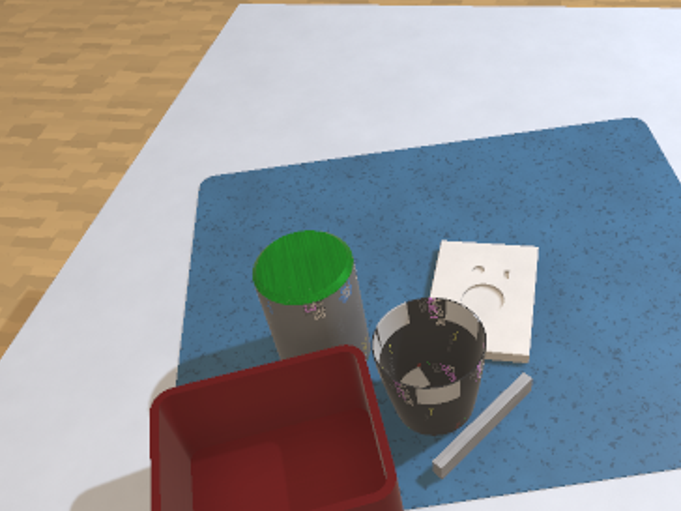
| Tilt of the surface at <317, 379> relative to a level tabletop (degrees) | 90 |
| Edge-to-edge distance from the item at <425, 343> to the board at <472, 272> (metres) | 0.012 |
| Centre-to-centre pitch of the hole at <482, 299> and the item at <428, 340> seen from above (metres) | 0.102 |
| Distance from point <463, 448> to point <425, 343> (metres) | 0.089 |
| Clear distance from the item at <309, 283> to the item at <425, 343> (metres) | 0.025 |
